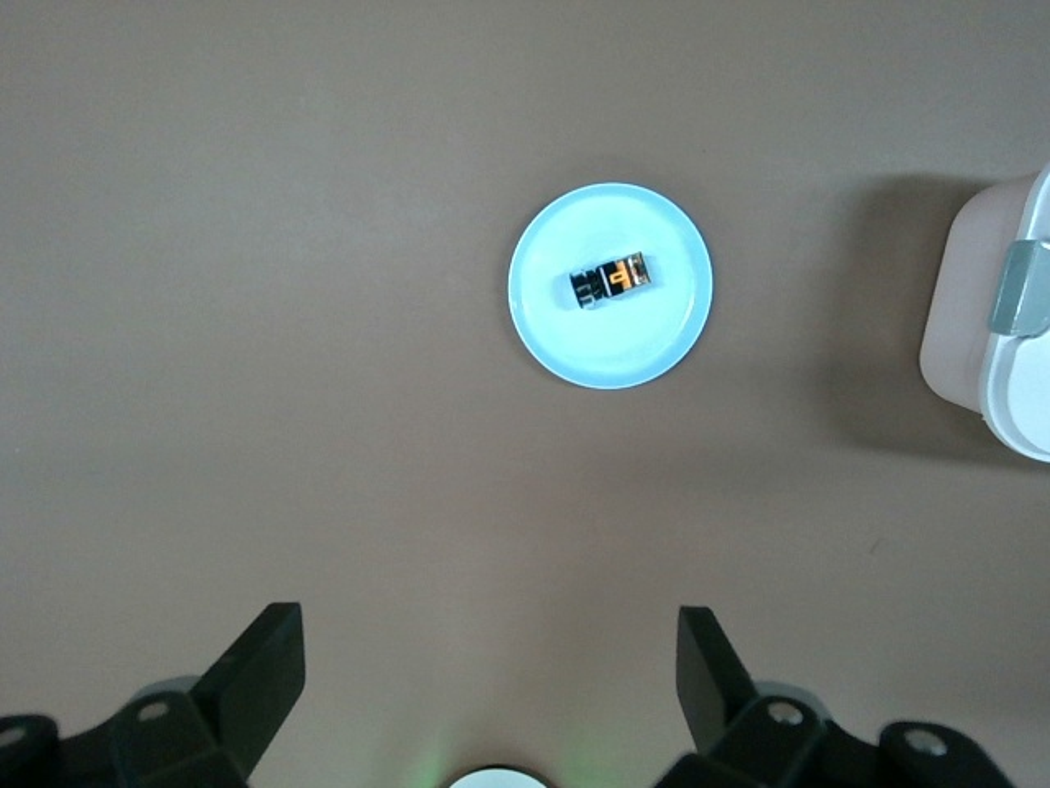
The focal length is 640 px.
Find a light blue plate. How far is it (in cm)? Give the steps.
Location: (620, 343)
Edges: (611, 184), (611, 388)
Size in the image = 388 − 184 = 204 px
Actual size ≈ 18.4 cm
Depth = focal length × actual size / size in the image = 640 × 18.4 / 204 = 57.7 cm
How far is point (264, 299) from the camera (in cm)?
60.7
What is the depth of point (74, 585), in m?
0.671
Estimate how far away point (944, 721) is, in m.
0.668
